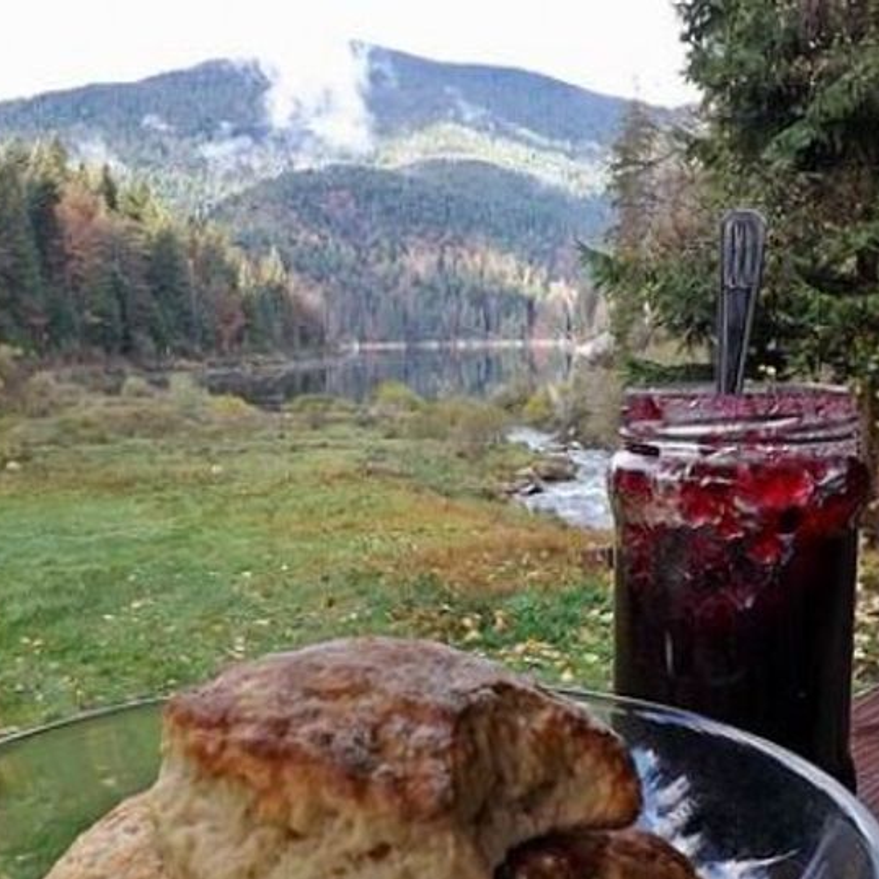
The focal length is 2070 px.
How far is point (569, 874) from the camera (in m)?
0.383
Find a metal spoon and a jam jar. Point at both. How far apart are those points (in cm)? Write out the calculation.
Metal spoon: pixel (737, 294), depth ≈ 50.8 cm
Jam jar: pixel (741, 558), depth ≈ 48.5 cm
Offset across the image ≈ 6.6 cm
Depth offset = 50.8 − 48.5 = 2.3 cm
Total distance = √(offset across the image² + depth offset²) = √(6.6² + 2.3²) = 7.0 cm
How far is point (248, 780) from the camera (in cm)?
36.2
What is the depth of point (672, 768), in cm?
48.0
